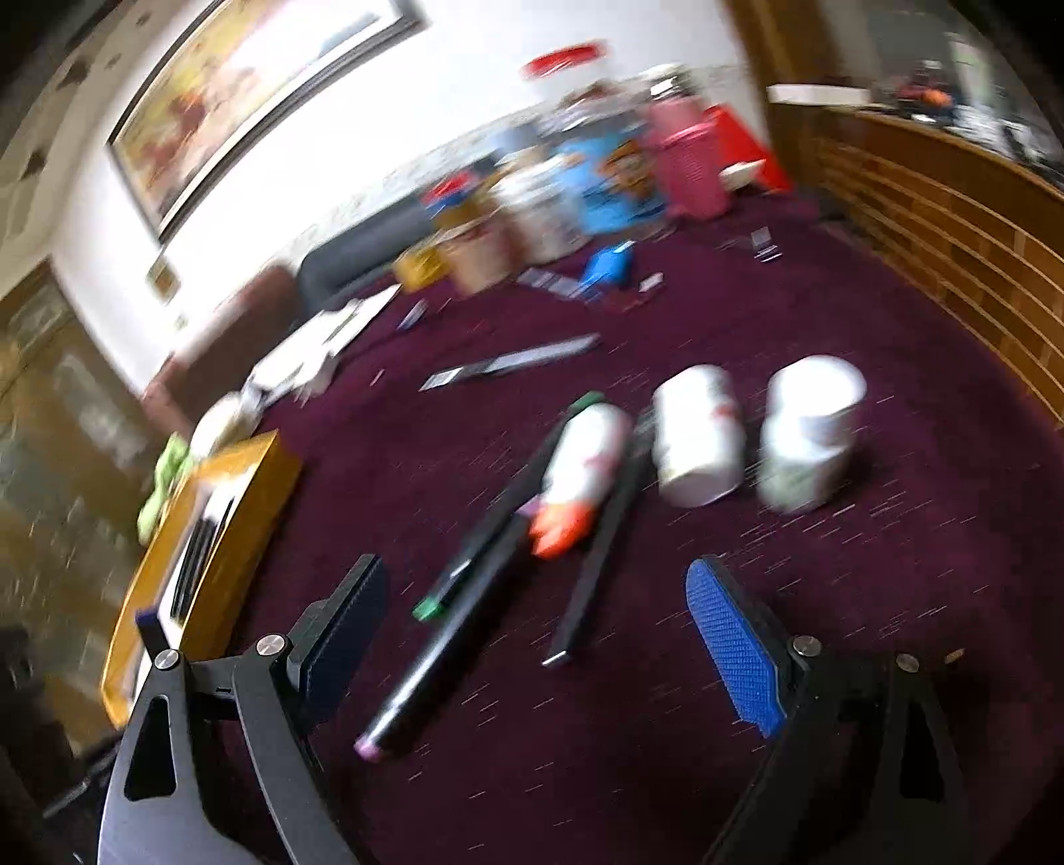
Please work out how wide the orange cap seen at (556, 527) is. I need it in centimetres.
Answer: 2.8
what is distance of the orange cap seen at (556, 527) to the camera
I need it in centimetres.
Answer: 17.2
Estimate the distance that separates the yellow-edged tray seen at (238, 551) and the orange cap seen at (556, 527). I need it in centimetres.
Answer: 25.4
